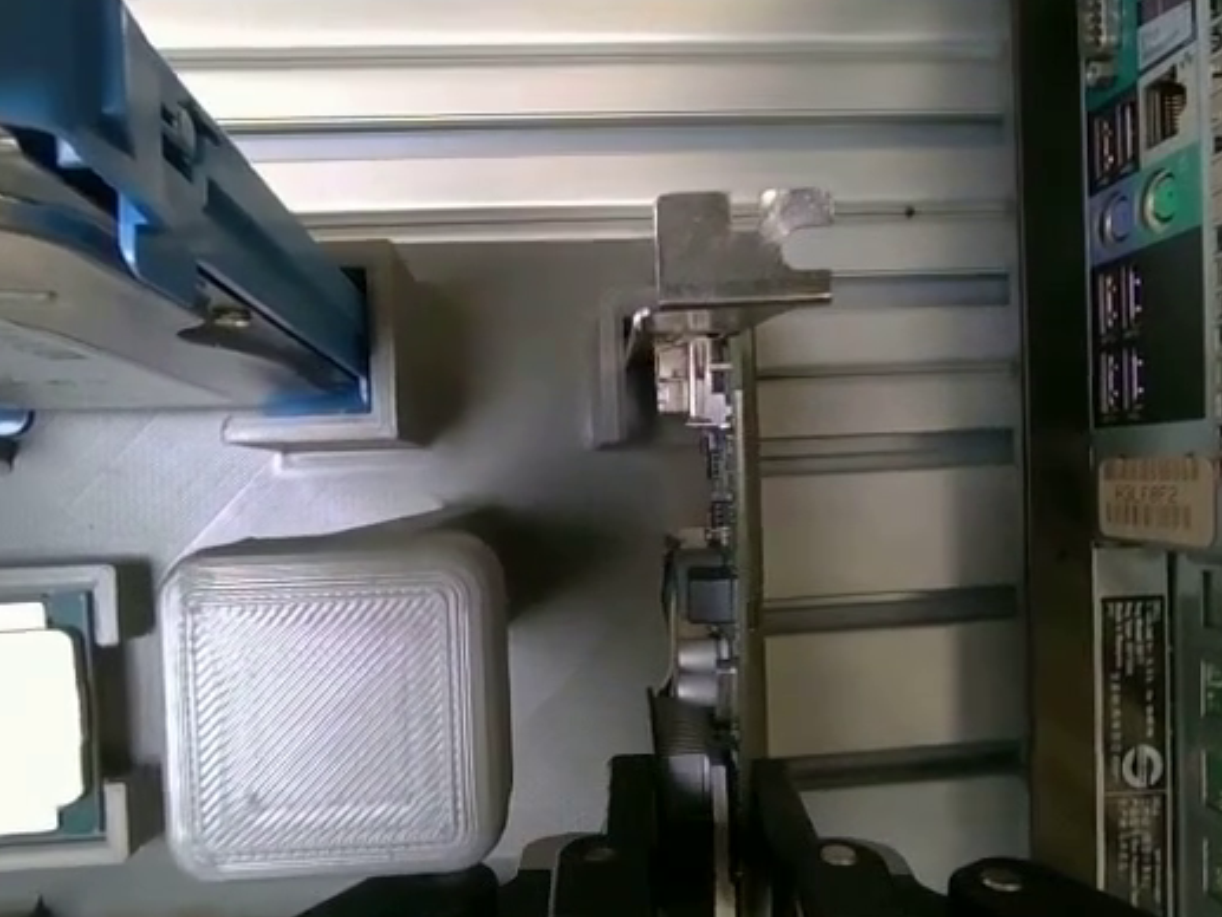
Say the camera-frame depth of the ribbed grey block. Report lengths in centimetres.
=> 7.6 centimeters
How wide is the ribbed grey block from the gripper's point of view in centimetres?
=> 2.8 centimeters
